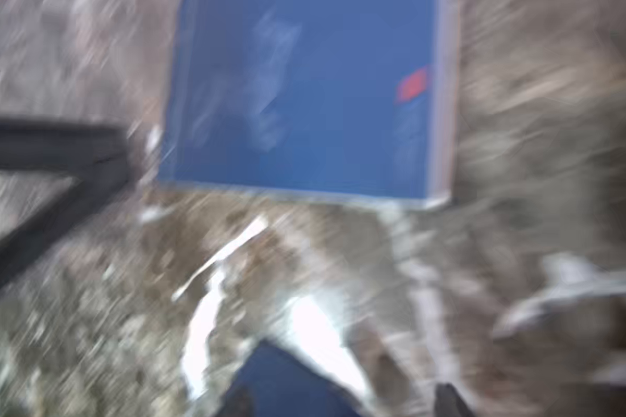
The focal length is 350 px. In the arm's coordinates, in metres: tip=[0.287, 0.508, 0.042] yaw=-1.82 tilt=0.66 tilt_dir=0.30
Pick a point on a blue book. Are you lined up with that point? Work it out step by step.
Blue book: at (313, 92)
Where the gripper would land if lowered vertically: (371, 336)
Gap right in the image ≈ -0.018 m
Gap up in the image ≈ 0.083 m
Image right, in the arm's axes = (cos(yaw), sin(yaw)) = (cos(-1.82), sin(-1.82)) = (-0.247, -0.969)
Image up, in the arm's axes = (-sin(yaw), cos(yaw)) = (0.969, -0.247)
Move = gap right × image right + gap up × image up = -0.018 × (-0.247, -0.969) + 0.083 × (0.969, -0.247) = (0.085, -0.003) m
Target = tip + move = (0.287, 0.508) + (0.085, -0.003) = (0.372, 0.505) m
Length of the move = √(0.085² + (-0.003)²) = 0.085 m
Lined up (within 0.02 m)? 0.085 ≥ 0.02, so no
